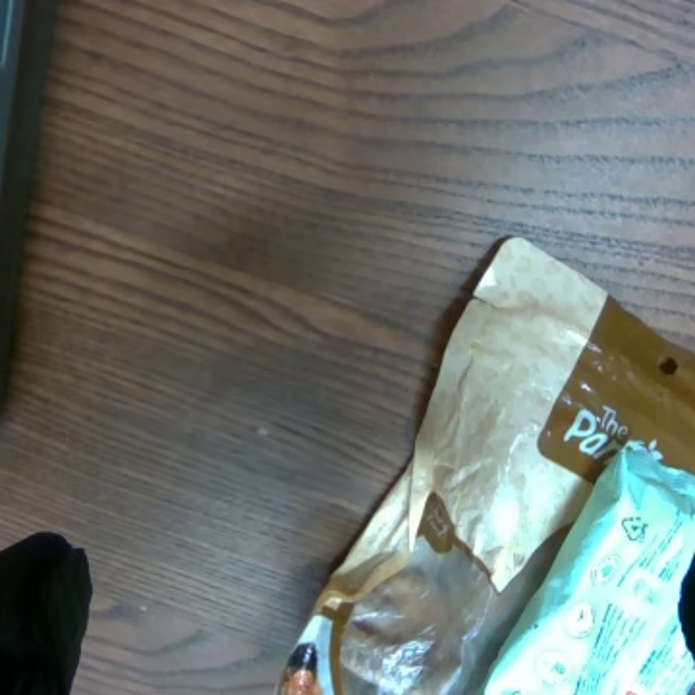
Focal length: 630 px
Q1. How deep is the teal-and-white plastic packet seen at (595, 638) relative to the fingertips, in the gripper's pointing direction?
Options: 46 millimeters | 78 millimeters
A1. 78 millimeters

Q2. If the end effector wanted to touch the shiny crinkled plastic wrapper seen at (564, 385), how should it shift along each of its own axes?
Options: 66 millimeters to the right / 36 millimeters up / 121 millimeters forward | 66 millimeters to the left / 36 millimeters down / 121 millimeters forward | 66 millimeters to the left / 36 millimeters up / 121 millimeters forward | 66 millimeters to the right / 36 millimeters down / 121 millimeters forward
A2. 66 millimeters to the right / 36 millimeters down / 121 millimeters forward

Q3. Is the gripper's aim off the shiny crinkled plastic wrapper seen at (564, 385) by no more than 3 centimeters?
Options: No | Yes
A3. No

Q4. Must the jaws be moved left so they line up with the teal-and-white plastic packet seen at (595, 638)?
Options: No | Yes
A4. No

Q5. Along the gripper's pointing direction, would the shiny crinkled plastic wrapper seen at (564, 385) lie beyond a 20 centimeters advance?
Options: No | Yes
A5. No

